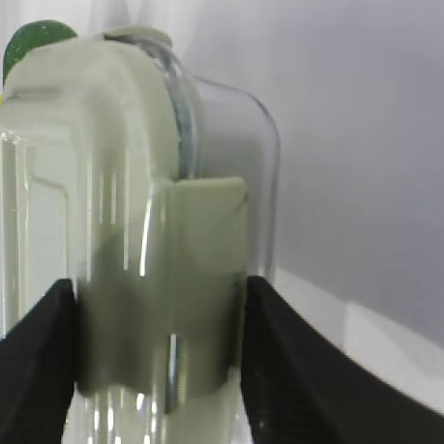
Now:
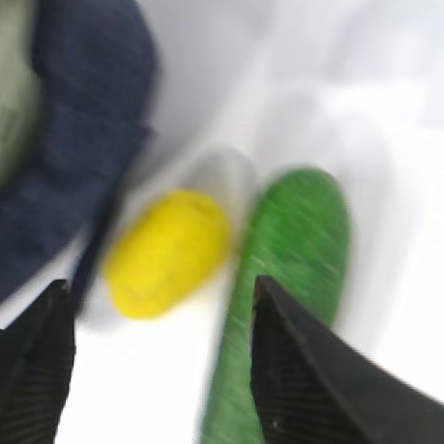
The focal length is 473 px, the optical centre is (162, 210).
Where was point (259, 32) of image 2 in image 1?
out of view
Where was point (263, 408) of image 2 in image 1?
on the gripper
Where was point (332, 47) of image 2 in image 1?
out of view
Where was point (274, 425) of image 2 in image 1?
on the gripper
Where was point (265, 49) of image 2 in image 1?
out of view
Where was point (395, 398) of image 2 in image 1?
on the gripper
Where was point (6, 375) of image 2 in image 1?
on the gripper
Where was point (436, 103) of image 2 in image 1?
out of view
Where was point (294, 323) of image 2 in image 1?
on the gripper
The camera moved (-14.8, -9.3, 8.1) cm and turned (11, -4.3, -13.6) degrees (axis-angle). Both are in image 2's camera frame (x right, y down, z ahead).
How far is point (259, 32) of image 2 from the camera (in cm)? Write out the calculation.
In image 1: out of view, so can't triangulate
Estimated depth: about 35.8 cm
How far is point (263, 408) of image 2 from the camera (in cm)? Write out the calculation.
In image 1: it moves with the camera, so can't triangulate
Estimated depth: about 10.6 cm
